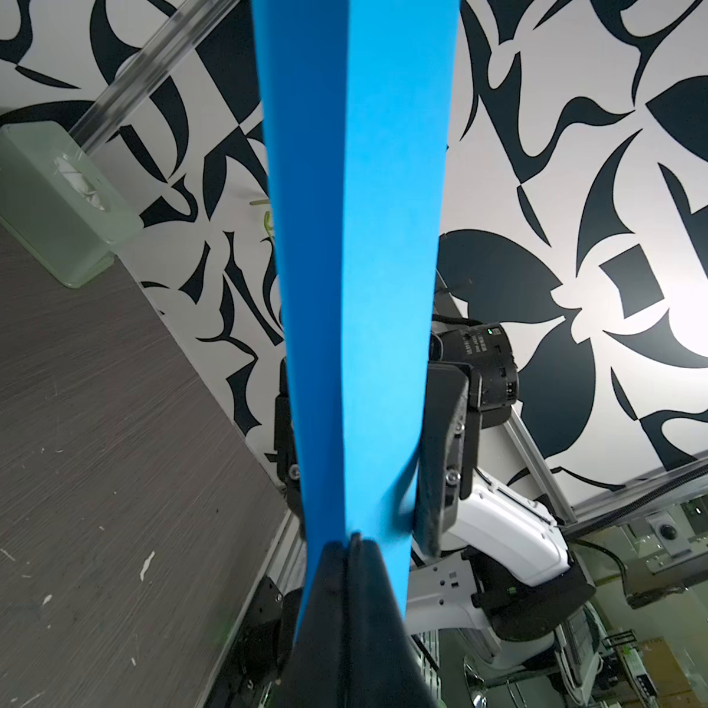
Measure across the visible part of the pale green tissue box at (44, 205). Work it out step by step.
Real size ≈ 15.2 cm
Edges: (14, 236), (90, 160)
Size in pixels = sqrt((90 - 14)^2 + (236 - 160)^2) = 107 px
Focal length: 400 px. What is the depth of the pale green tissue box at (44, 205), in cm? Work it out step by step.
Depth = focal length * real size / size in pixels = 400 * 15.2 / 107 = 56.8 cm
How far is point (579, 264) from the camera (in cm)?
63.5
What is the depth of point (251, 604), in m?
0.601
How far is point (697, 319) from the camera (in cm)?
62.1
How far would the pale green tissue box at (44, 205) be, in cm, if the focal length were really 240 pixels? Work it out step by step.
Depth = focal length * real size / size in pixels = 240 * 15.2 / 107 = 34.1 cm
